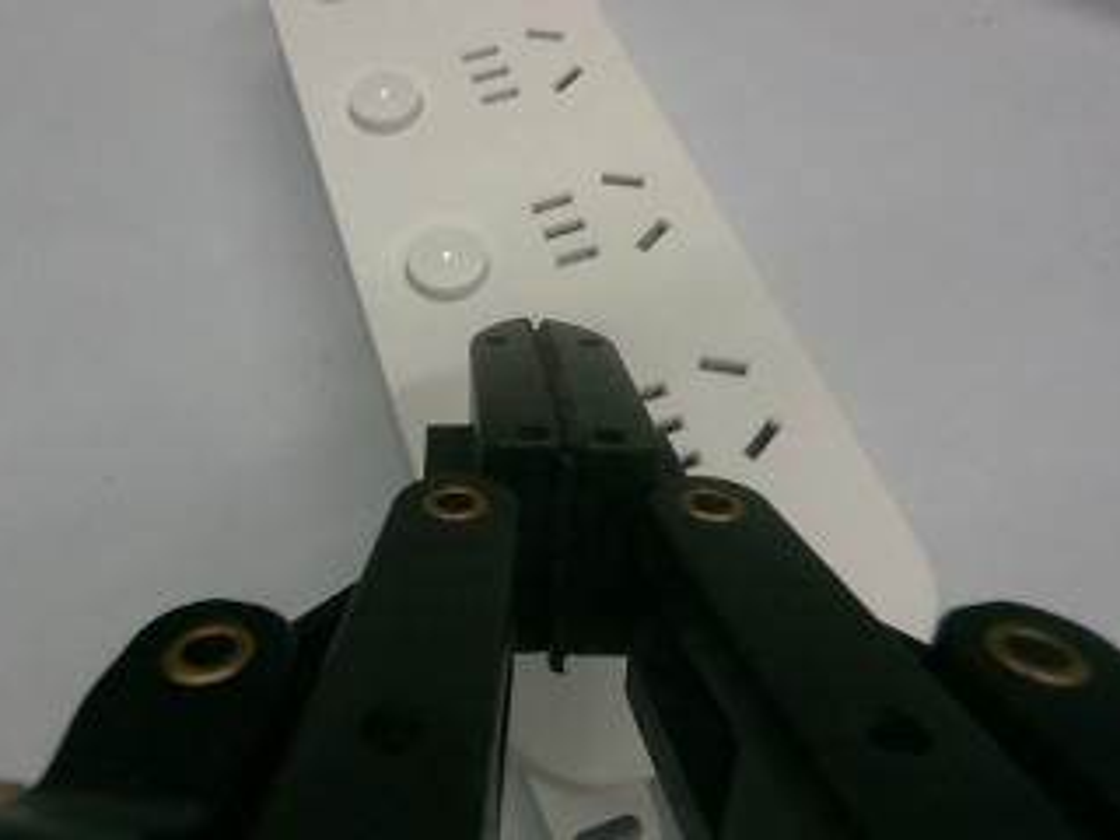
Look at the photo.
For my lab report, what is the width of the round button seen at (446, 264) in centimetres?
I'd estimate 1.4 centimetres.
